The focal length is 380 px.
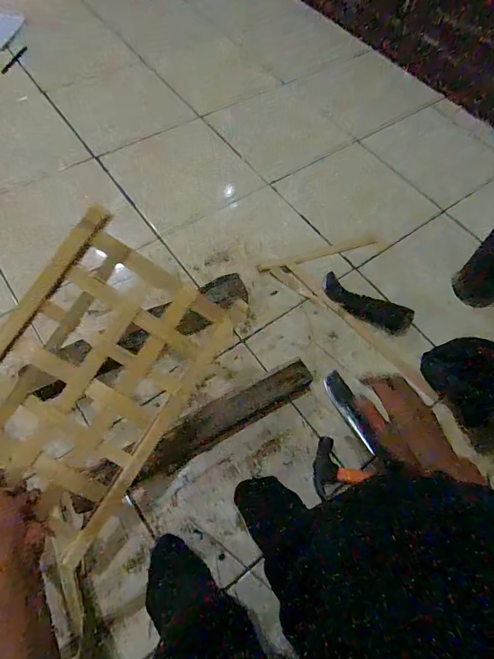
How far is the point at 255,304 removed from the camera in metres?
0.732

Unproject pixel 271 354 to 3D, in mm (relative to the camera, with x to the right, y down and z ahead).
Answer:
(45, 46, 697)

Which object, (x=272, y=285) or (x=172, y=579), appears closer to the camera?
(x=172, y=579)

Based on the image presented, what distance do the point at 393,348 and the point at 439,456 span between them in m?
0.276

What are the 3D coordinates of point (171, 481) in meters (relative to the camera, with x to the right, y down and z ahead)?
(-0.117, 0.236, 0.586)

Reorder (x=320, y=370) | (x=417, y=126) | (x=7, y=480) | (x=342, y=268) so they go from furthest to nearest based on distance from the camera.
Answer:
(x=417, y=126) → (x=342, y=268) → (x=320, y=370) → (x=7, y=480)

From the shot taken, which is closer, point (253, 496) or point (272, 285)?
point (253, 496)

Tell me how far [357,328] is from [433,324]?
0.224 metres

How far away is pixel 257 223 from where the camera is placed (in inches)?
32.75

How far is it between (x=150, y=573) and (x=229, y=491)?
0.498ft

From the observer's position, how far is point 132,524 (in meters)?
0.551

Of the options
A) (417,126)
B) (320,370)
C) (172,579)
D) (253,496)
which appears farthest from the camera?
(417,126)

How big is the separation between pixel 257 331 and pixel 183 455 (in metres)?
0.256

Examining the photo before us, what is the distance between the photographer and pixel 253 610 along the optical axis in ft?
1.675

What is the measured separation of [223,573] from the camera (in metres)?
0.534

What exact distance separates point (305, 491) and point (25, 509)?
38.3cm

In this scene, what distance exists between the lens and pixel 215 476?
0.599 metres

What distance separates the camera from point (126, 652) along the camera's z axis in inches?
18.67

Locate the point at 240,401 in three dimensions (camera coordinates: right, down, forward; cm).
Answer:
(-1.1, 12.3, 64.7)

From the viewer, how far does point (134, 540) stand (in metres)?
0.543

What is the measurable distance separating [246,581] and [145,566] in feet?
0.473

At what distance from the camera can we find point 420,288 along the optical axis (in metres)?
0.840

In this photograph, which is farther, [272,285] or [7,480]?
[272,285]
